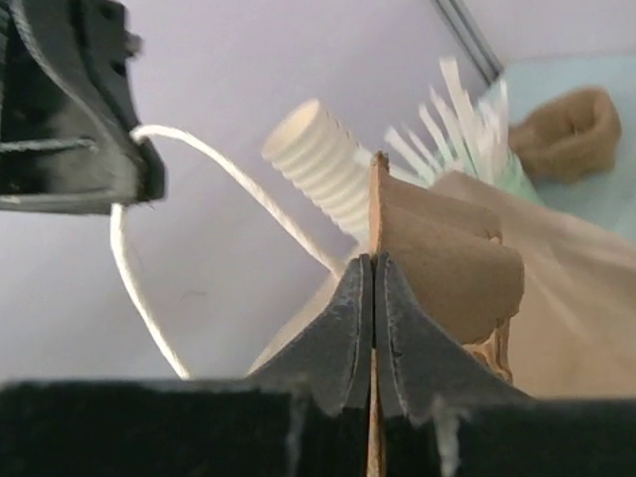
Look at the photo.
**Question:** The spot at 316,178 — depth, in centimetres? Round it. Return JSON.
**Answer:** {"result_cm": 64}

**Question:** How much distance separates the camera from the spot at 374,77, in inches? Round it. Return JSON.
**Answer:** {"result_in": 35}

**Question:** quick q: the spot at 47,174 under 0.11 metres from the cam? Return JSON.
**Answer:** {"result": false}

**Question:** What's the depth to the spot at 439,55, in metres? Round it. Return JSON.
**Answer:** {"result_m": 0.94}

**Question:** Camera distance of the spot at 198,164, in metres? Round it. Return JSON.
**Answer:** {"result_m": 0.81}

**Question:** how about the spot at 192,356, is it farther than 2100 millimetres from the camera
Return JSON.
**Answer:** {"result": false}

